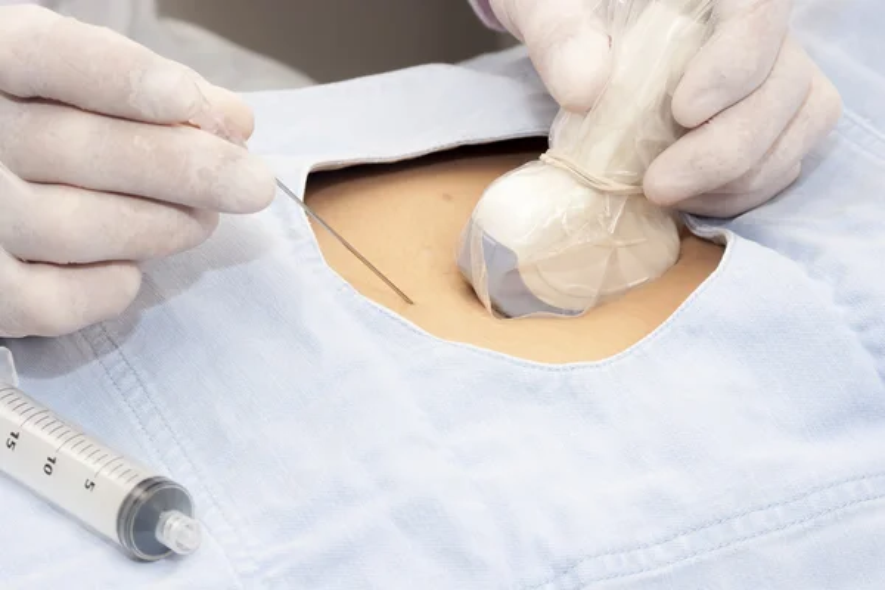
Q1. Quick check: how far is the point at (x=822, y=362) from the needle seen at (x=344, y=242) in meters?
A1. 0.132

Q2. Quick check: how far is the point at (x=379, y=266) from the point at (x=288, y=108) in meters?
A2. 0.073

Q3. Camera distance of the point at (x=422, y=263) in meters?
A3. 0.462

Q4. what depth is the needle seen at (x=344, y=242) at
I need it in meters.
A4. 0.449

Q5. what is distance of the point at (x=379, y=266) to the camera
I need it in meters.
A5. 0.457

Q6. If you measured from the camera, would the point at (x=822, y=362) or the point at (x=288, y=108) be closer?
A6. point at (x=822, y=362)

